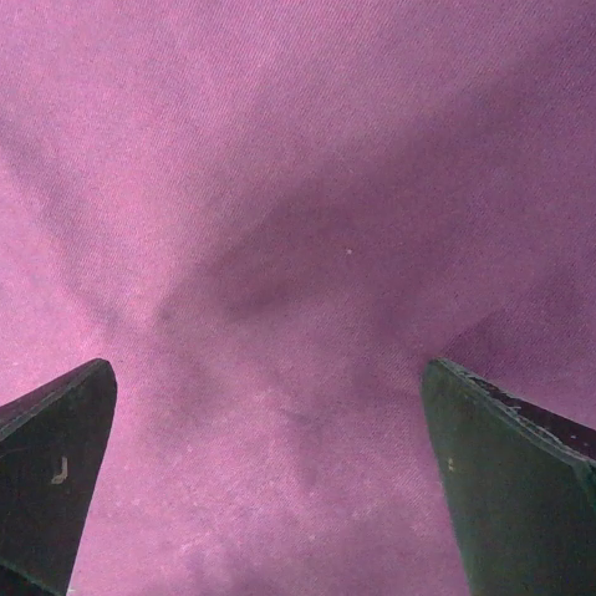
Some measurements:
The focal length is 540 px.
Q: How far should I advance the hand so its fingertips are level with the cloth at (266, 198)?
A: 3.6cm
